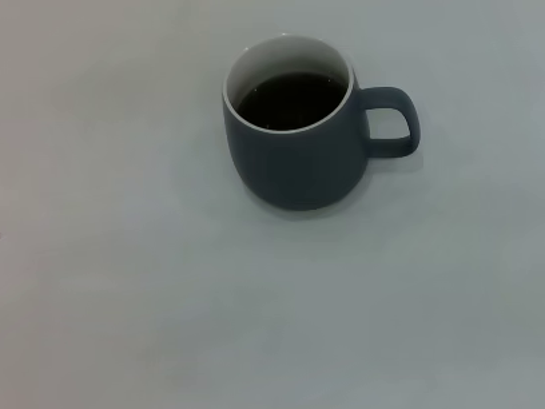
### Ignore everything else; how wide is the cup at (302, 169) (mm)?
approximately 100 mm

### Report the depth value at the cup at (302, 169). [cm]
approximately 53.0 cm

